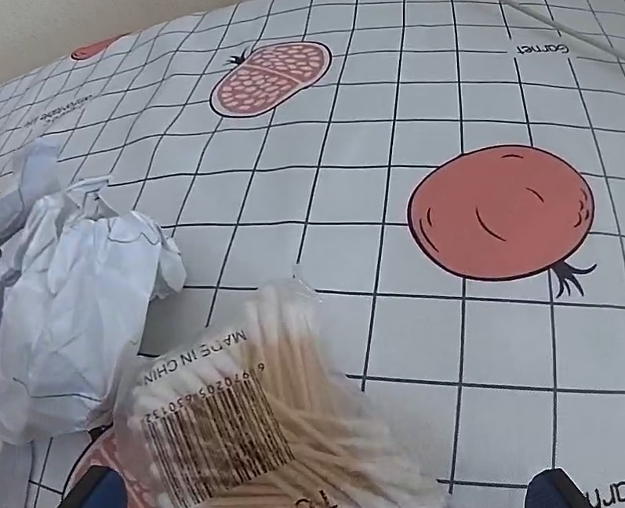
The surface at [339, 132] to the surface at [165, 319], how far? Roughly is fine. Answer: 107 mm.
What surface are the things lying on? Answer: A white grid-patterned cloth with fruit drawings
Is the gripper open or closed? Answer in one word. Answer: Open
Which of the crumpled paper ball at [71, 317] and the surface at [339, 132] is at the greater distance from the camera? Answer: The surface at [339, 132].
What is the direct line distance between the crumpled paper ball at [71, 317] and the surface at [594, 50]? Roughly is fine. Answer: 264 mm.
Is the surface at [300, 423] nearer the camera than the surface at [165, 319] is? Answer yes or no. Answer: Yes.
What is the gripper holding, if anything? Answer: Nothing
